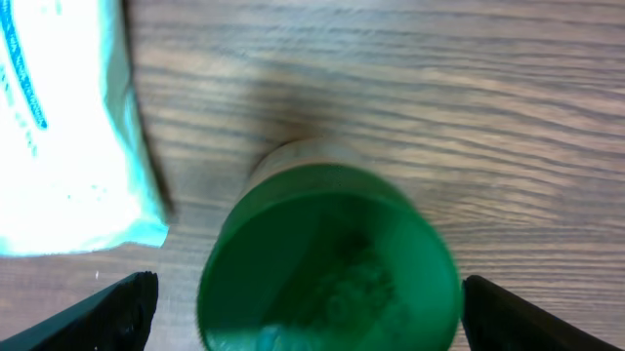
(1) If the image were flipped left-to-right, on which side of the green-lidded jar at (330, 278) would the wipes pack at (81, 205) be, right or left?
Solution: Right
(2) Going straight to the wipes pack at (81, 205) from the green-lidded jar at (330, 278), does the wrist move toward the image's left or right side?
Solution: Left
